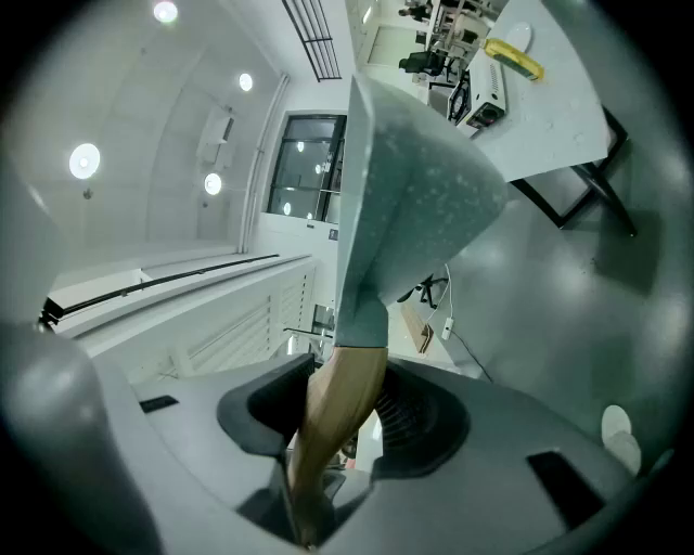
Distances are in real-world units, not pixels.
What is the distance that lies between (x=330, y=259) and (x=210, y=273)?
3.245m

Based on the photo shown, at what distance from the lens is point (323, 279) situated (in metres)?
4.815

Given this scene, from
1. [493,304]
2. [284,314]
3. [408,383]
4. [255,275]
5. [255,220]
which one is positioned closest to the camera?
[408,383]

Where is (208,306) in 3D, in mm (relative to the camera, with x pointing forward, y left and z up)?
(1462, 1492, -345)

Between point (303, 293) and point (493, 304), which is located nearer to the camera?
point (493, 304)

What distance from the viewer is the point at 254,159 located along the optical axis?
384.7cm

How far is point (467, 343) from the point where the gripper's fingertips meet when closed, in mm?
1809

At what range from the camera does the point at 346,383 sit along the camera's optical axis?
0.224ft

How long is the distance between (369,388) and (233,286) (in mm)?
2251

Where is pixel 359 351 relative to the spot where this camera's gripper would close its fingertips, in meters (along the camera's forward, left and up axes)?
(-0.035, -0.013, 0.017)

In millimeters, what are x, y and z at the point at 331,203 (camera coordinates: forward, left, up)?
(4542, 419, 2090)

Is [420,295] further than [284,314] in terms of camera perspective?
No

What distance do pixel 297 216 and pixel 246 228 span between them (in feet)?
5.311

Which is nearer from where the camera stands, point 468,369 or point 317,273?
point 468,369

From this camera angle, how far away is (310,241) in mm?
4636

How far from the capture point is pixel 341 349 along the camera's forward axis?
71mm

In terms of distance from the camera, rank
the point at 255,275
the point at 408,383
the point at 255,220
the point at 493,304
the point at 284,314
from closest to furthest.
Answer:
the point at 408,383 < the point at 493,304 < the point at 255,275 < the point at 284,314 < the point at 255,220

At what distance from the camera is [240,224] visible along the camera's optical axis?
4.498 metres

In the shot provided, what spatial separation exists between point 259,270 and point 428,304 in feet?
9.220

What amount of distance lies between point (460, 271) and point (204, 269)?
160.92 inches

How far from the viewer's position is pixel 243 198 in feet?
14.151

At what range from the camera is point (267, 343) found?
10.767ft

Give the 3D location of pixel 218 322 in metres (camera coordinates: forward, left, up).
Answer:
(1.753, 1.637, -0.618)

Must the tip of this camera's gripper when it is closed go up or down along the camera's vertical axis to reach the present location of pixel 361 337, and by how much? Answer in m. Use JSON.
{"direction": "up", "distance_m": 0.023}

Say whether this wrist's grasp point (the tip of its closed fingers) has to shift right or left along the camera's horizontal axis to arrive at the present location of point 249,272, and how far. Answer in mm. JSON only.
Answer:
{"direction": "left", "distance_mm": 1510}

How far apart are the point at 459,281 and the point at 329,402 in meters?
2.195

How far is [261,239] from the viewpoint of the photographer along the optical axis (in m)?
4.759
